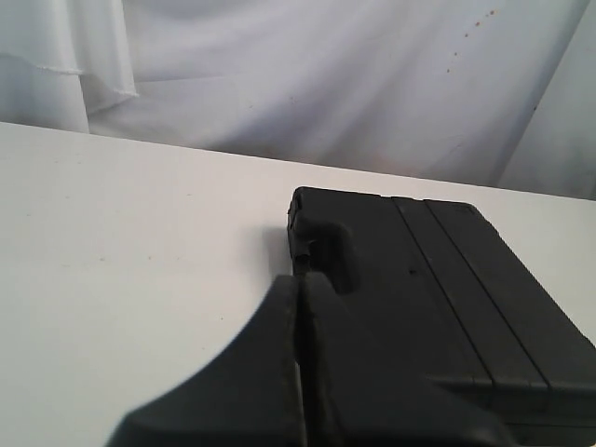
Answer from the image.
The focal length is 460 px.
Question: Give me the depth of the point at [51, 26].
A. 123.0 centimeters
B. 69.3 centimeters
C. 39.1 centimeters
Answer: B

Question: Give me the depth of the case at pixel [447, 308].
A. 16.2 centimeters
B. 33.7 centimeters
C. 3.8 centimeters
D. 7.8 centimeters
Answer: B

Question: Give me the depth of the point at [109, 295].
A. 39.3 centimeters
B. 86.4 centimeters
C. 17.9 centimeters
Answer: A

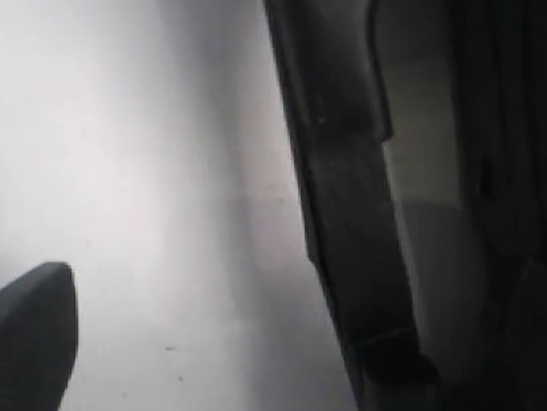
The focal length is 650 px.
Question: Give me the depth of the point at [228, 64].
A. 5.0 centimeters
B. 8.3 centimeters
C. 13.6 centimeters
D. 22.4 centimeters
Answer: C

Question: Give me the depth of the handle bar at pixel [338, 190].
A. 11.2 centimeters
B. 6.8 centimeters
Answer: A

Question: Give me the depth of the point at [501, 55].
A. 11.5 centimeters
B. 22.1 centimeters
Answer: A

